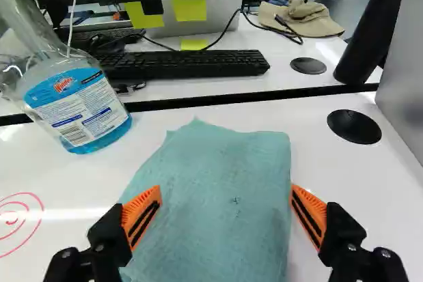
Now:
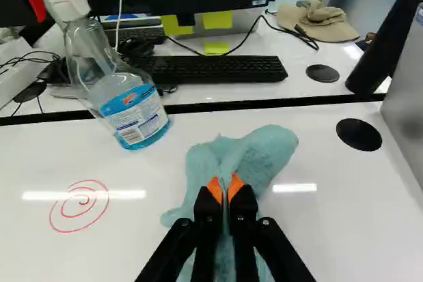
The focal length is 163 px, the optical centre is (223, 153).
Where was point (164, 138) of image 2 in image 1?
[124, 139]
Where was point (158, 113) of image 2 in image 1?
[111, 106]
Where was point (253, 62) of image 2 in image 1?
[232, 55]
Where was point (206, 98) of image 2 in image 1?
[179, 94]
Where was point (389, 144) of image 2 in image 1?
[389, 136]
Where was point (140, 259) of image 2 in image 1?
out of view
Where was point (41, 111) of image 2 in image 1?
out of view
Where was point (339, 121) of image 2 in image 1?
[330, 113]
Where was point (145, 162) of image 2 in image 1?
[95, 168]
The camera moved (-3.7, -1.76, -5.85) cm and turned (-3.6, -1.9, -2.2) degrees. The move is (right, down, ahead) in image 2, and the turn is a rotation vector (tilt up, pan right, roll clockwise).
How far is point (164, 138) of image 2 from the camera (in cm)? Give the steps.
In image 1: (124, 139)
Lens distortion: small
With the camera's turn undone = (124, 139) rotated by (3.6, 1.9, 2.2) degrees = (131, 125)
Shift in x = 131 - 164 = -33 px
Pixels from centre = 131 - 223 = -92 px
Depth = (focal length · move right - pixels from centre · move ahead) / shift = (163 · (-3.7) - (-92) · (-5.85)) / (-33) = (-603.1 - 538.2) / (-33) = -1141.3 / (-33) = 34.6 cm
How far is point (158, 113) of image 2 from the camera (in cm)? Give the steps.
In image 1: (111, 106)
Lens distortion: small
With the camera's turn undone = (111, 106) rotated by (3.6, 1.9, 2.2) degrees = (119, 92)
Shift in x = 119 - 158 = -39 px
Pixels from centre = 119 - 223 = -104 px
Depth = (focal length · move right - pixels from centre · move ahead) / shift = (163 · (-3.7) - (-104) · (-5.85)) / (-39) = (-603.1 - 608.4) / (-39) = -1211.5 / (-39) = 31.1 cm
